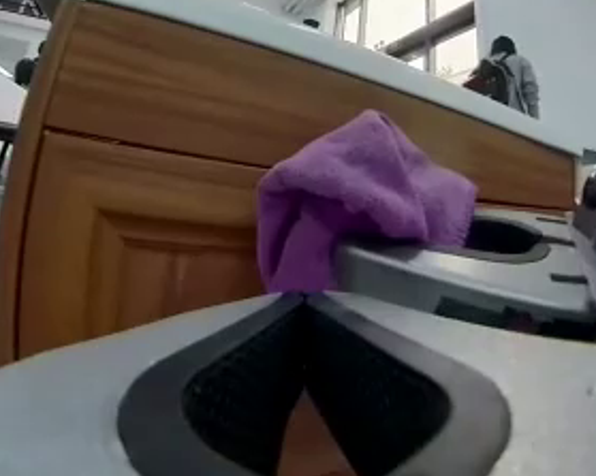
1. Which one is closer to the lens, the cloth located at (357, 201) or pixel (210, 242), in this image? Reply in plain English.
The cloth located at (357, 201) is the nearer one.
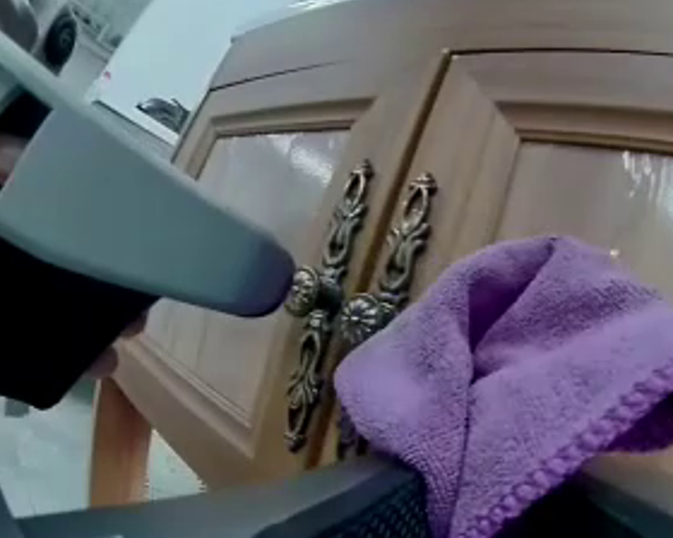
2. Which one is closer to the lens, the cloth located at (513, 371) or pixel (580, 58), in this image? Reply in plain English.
The cloth located at (513, 371) is the nearer one.
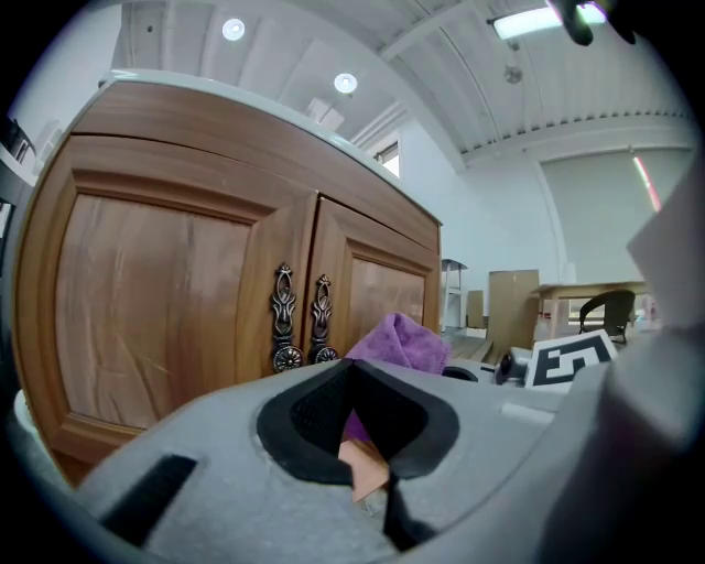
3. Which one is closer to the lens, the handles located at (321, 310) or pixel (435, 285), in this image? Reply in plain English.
The handles located at (321, 310) is the nearer one.
